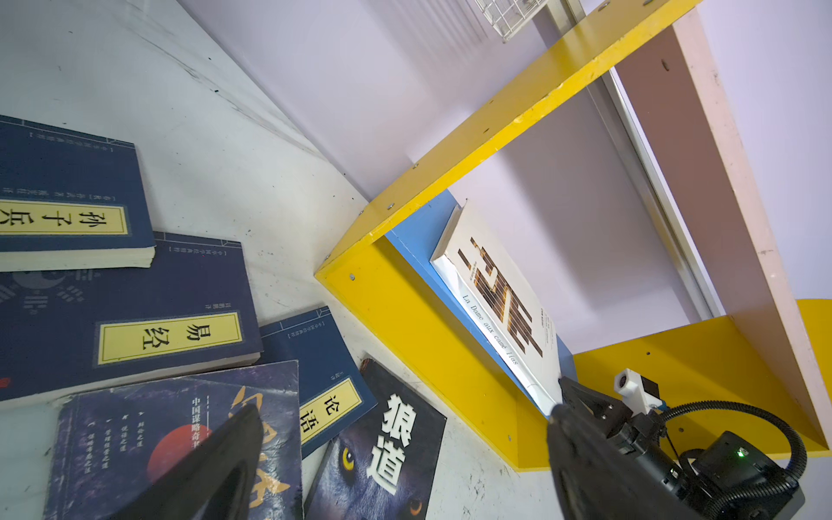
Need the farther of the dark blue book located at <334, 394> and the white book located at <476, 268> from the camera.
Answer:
the white book
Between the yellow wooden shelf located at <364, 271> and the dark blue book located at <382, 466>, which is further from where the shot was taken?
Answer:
the yellow wooden shelf
